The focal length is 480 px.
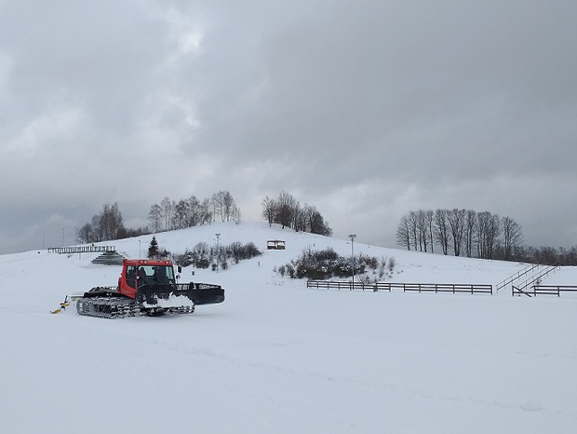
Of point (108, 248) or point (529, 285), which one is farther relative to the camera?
point (108, 248)

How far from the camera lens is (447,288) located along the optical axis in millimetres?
35909

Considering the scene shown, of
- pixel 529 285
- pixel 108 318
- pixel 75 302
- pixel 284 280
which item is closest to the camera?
pixel 108 318

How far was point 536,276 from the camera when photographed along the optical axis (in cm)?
4983

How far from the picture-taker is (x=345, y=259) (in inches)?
2445

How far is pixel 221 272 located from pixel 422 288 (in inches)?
1219

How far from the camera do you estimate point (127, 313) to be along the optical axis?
775 inches

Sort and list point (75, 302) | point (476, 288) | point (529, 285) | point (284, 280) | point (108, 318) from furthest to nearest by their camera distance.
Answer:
point (284, 280) → point (529, 285) → point (476, 288) → point (75, 302) → point (108, 318)

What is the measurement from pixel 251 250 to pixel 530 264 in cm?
3715

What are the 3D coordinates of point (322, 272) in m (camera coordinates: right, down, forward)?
(4.01, 6.60, 57.22)

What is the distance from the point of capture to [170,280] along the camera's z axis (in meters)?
20.6

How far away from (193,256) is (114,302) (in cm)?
5145

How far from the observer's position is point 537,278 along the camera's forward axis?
4458cm

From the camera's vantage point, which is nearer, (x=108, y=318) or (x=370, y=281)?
(x=108, y=318)

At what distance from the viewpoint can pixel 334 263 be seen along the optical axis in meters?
60.8

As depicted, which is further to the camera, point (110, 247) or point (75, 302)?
point (110, 247)

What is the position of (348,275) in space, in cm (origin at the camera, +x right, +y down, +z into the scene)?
(695, 678, 5613)

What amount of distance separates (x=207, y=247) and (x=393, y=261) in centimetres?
3136

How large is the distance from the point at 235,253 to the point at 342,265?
64.9 feet

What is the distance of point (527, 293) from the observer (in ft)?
98.4

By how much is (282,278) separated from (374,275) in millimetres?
10622

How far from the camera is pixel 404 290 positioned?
119 feet

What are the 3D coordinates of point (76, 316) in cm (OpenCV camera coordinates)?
(-943, 442, 2094)
